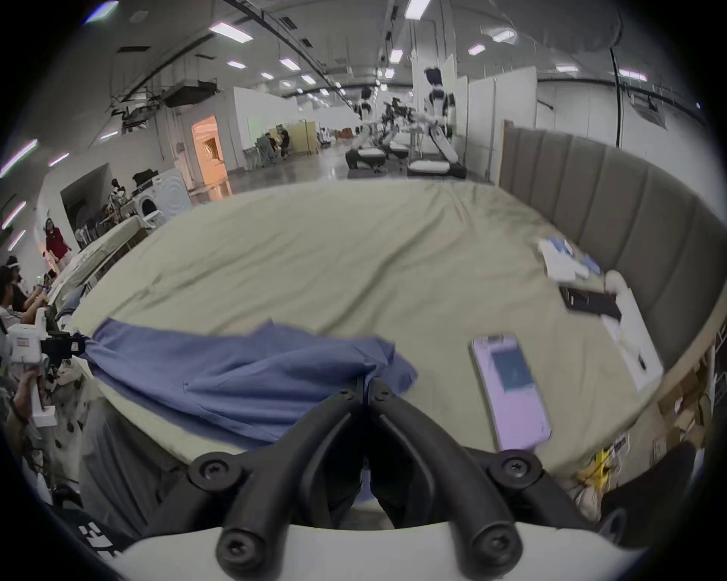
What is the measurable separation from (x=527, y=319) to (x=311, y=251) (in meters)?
0.416

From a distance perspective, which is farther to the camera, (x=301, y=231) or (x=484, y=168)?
(x=484, y=168)

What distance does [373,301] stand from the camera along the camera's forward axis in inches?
12.39

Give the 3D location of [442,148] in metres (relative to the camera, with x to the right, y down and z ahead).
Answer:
(0.921, -1.663, 2.051)

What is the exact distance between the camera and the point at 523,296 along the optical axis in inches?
11.89

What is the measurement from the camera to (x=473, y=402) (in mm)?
191

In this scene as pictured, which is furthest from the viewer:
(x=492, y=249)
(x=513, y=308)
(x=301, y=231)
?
(x=301, y=231)

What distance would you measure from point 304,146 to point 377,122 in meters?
4.882

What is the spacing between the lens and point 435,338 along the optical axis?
26.0cm

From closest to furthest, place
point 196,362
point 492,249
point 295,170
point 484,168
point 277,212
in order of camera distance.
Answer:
point 196,362
point 492,249
point 277,212
point 484,168
point 295,170

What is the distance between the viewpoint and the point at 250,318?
297 mm

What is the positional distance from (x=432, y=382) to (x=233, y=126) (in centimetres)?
811.3

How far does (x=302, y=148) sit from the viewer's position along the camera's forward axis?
6.527m

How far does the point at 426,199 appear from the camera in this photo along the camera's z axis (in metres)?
0.672

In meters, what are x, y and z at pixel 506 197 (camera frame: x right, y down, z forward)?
(0.604, -0.395, 0.726)

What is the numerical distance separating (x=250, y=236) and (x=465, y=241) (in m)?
0.545

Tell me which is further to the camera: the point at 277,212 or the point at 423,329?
the point at 277,212

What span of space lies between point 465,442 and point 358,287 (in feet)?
0.847

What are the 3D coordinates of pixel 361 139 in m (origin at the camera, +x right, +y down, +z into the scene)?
(-0.024, -2.670, 3.204)

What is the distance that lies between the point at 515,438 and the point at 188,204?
3562 millimetres

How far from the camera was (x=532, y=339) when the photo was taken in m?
0.236

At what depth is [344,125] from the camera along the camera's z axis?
6.147 m

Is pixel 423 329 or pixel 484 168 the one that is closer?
pixel 423 329
